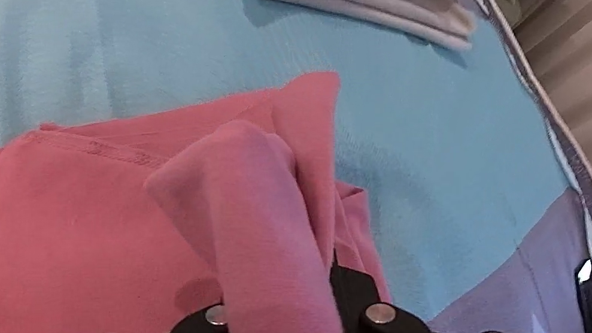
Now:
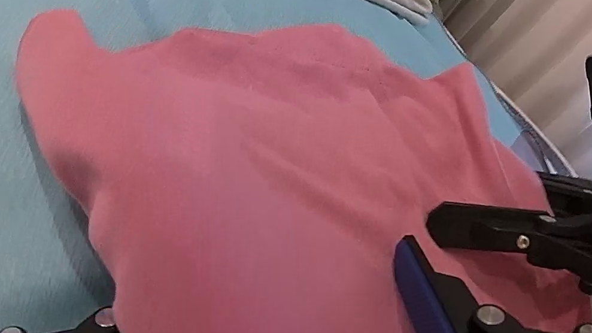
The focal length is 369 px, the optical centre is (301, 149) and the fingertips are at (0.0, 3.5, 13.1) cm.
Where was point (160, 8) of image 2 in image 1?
[28, 89]
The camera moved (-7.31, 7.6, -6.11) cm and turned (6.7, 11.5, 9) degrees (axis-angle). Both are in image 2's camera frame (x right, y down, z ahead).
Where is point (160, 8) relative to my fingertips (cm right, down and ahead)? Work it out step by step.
Same point in image 1: (28, 89)
Lens distortion: too large to triangulate
Estimated depth ~ 15.9 cm
Right of the camera ~ -6.8 cm
Down from the camera ~ -6.8 cm
Offset = (right, down, depth) - fingertips = (-6.8, -6.8, 15.9) - (0.0, 3.5, 13.1) = (-6.8, -10.3, 2.8) cm
Would the fingertips close on that exact spot? no
